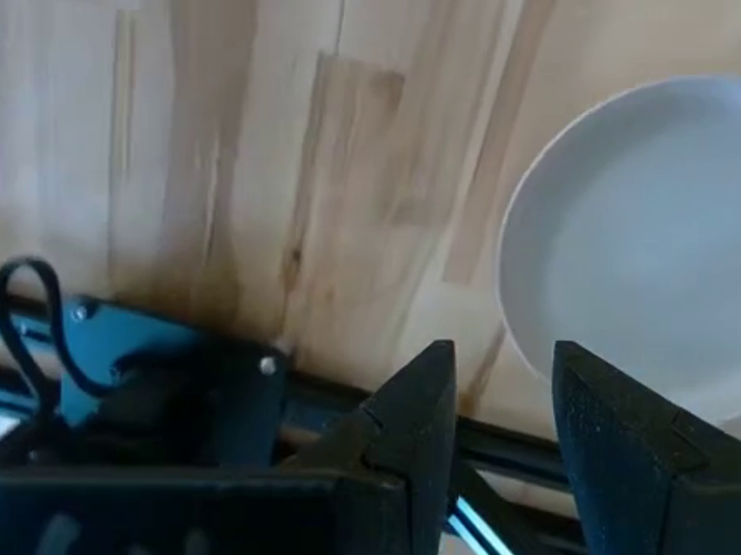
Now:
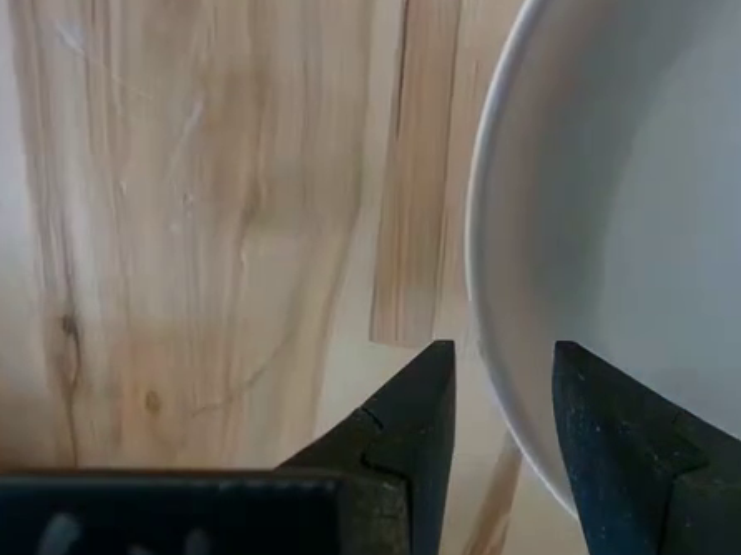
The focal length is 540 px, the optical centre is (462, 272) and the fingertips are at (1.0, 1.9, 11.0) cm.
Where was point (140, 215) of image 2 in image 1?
[346, 206]
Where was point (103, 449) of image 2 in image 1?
[300, 315]
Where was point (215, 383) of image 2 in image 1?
[363, 290]
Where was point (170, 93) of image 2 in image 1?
[372, 155]
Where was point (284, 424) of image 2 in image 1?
[391, 319]
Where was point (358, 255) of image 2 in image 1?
[443, 240]
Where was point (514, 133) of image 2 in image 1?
[525, 201]
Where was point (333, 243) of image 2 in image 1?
[432, 233]
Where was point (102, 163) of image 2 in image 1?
[334, 180]
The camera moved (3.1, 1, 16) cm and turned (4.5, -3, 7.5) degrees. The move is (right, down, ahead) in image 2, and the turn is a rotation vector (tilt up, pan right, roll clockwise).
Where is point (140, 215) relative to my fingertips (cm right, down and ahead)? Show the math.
Match in image 1: (346, 206)
Lens distortion: small
With the camera's turn undone = (346, 206) rotated by (-4.5, 3, -7.5) degrees = (371, 263)
Parallax in x = 371 - 140 = 231 px
Pixels from centre = 371 - 462 = -91 px
Depth = (focal length * move right - pixels from centre * move ahead) / parallax = (540 * 3.1 - (-91) * 16) / 231 = (1674 - (-1456)) / 231 = 3130 / 231 = 13.5 cm
Right of the camera = (x - centre x) * depth / focal length = (140 - 462) * 13.5 / 540 = -8.1 cm
Down from the camera = (y - centre y) * depth / focal length = (215 - 272) * 13.5 / 540 = -1.4 cm
Offset = (right, down, depth) - fingertips = (-8.1, -1.4, 13.5) - (1.0, 1.9, 11.0) = (-9.1, -3.3, 2.5) cm
Between the fingers? no
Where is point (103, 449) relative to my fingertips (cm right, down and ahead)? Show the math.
Match in image 1: (300, 315)
Lens distortion: small
With the camera's turn undone = (300, 315) rotated by (-4.5, 3, -7.5) degrees = (338, 376)
Parallax in x = 338 - 103 = 235 px
Pixels from centre = 338 - 462 = -124 px
Depth = (focal length * move right - pixels from centre * move ahead) / parallax = (540 * 3.1 - (-124) * 16) / 235 = (1674 - (-1984)) / 235 = 3658 / 235 = 15.6 cm
Right of the camera ≈ -10.5 cm
Down from the camera ≈ 5.2 cm
Offset = (right, down, depth) - fingertips = (-10.5, 5.2, 15.6) - (1.0, 1.9, 11.0) = (-11.5, 3.3, 4.6) cm
Between the fingers? no
